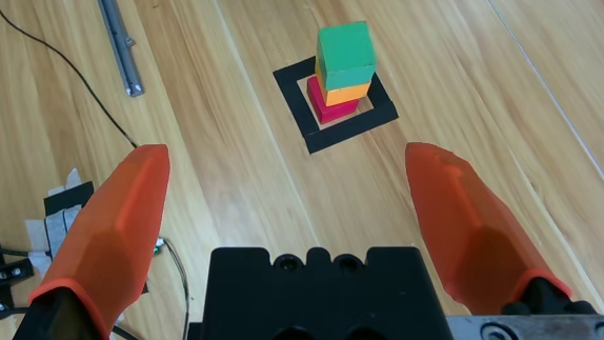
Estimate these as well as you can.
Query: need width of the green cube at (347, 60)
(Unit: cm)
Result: 4.5
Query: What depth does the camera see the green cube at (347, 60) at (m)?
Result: 0.333
